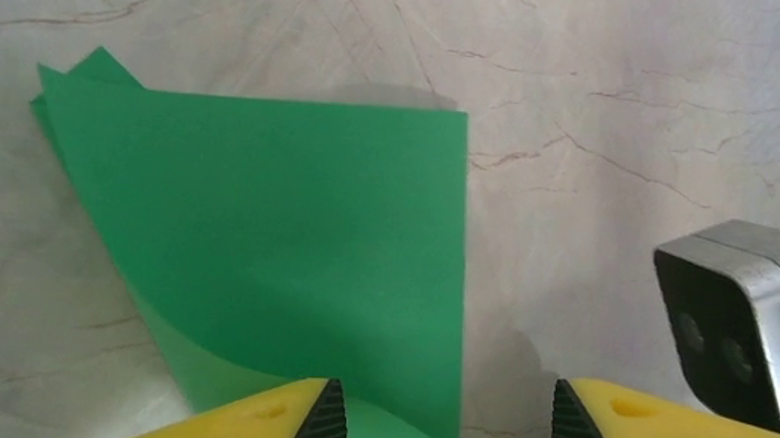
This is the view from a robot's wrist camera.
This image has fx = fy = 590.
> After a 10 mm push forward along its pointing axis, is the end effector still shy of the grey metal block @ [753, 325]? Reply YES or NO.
YES
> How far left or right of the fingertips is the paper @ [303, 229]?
28 mm to the left, more or less.
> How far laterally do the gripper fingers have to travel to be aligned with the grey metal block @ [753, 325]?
60 mm to the right to line up with the grey metal block @ [753, 325].
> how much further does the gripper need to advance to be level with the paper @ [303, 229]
Something like 33 mm.
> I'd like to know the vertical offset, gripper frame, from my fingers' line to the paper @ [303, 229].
Jog 13 mm up.
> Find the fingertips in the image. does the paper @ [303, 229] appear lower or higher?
The paper @ [303, 229] is higher in the image.
